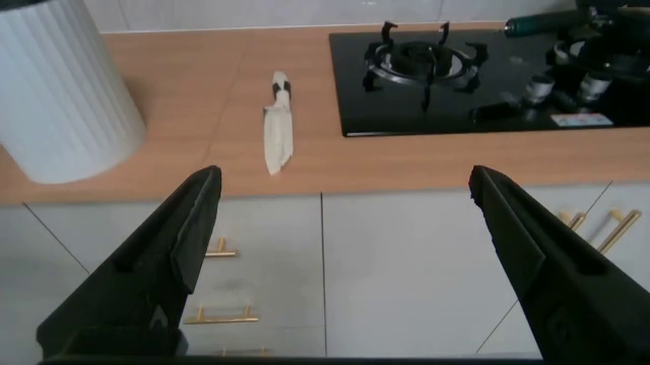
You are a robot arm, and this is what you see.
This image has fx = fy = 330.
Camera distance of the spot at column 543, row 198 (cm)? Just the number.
45.2
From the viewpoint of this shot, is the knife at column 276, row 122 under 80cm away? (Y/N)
Y
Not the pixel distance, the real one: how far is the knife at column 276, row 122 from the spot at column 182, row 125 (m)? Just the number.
0.149
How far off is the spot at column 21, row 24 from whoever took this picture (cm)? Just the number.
32.1
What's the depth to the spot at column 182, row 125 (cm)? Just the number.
51.1
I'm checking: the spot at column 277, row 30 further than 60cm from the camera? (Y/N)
Y
